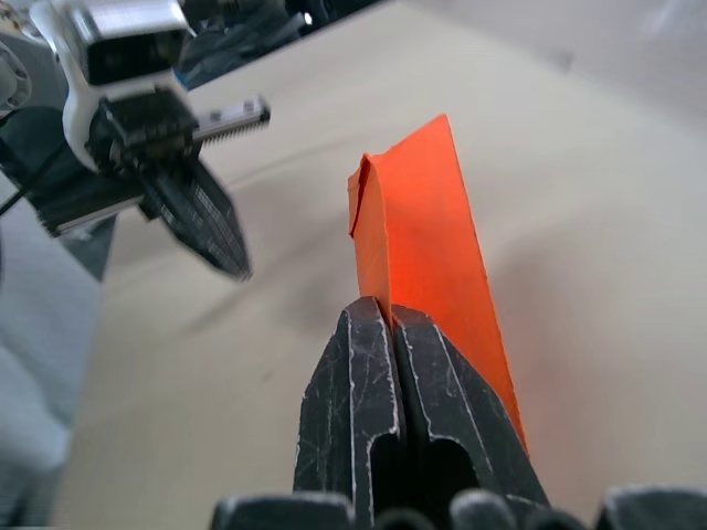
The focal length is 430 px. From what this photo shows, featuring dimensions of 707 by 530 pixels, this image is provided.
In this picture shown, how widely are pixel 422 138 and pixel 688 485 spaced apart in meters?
0.14

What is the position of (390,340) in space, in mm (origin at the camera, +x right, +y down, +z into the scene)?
(6, 14, 75)

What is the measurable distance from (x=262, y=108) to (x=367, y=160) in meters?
0.12

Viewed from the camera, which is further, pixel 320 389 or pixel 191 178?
pixel 191 178

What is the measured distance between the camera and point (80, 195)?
0.20m

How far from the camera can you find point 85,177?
206mm

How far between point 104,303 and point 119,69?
168 millimetres

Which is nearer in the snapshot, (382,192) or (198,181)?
(382,192)

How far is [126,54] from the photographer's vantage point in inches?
6.92

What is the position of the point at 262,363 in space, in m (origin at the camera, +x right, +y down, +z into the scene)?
(-0.046, 0.051, 0.217)

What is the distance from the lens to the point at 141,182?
20.2cm

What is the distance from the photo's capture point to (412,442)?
0.200 ft

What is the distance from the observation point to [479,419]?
6.1 centimetres

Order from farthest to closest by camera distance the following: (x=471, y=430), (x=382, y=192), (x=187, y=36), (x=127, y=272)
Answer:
(x=127, y=272) > (x=187, y=36) > (x=382, y=192) > (x=471, y=430)

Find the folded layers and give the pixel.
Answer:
[425, 237]

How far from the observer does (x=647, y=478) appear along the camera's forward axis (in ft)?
0.45

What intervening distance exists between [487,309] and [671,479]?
0.285 feet

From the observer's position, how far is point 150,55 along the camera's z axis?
0.18m
